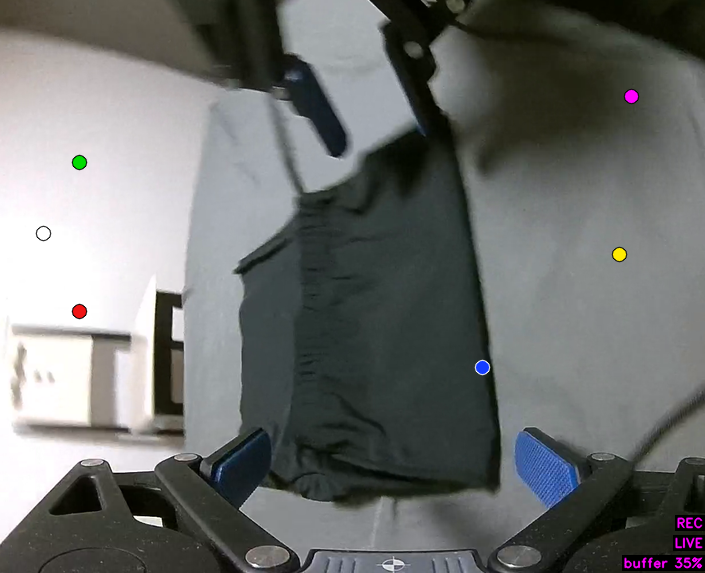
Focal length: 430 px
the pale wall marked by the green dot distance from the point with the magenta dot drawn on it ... 203.6 centimetres
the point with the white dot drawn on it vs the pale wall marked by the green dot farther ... The pale wall marked by the green dot
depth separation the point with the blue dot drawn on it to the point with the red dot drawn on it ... 117.7 centimetres
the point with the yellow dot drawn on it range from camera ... 15.6 centimetres
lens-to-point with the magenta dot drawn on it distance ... 15.6 centimetres
